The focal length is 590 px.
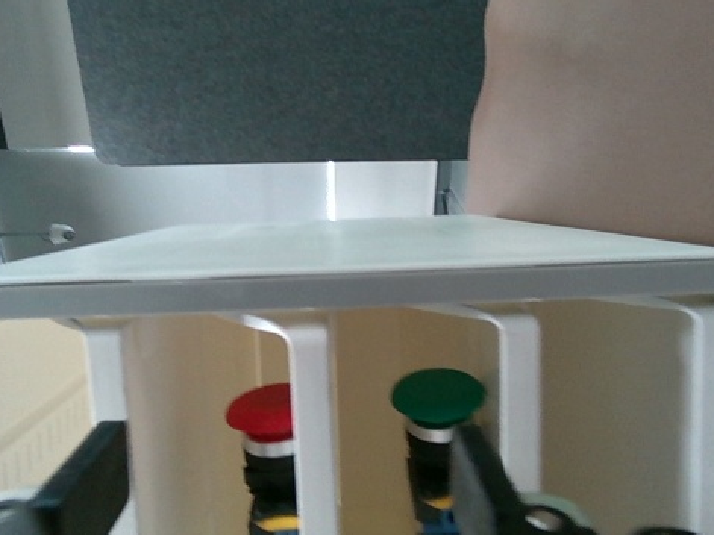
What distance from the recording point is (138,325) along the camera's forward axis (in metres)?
0.197

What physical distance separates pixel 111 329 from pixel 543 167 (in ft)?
1.057

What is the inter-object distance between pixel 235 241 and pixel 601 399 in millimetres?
187

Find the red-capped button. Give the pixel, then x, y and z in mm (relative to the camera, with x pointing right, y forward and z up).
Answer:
(267, 412), at (-35, 231, -57)

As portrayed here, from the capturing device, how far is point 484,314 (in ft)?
0.624

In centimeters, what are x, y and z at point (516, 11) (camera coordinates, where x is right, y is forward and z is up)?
(12.5, 45.8, 20.2)

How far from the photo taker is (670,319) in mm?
207

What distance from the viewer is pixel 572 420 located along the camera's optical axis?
241mm

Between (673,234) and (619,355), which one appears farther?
(673,234)

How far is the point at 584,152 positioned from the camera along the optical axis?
34.7cm

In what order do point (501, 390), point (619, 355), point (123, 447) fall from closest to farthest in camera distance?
point (123, 447), point (501, 390), point (619, 355)

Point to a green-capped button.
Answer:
[440,396]

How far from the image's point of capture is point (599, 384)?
0.233 m

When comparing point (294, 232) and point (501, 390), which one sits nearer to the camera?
point (501, 390)

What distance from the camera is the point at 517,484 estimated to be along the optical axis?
0.647ft

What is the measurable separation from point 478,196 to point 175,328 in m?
0.408

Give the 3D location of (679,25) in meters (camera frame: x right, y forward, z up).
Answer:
(0.138, 0.252, 0.104)

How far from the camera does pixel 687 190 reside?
252mm

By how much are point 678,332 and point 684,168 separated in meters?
0.084
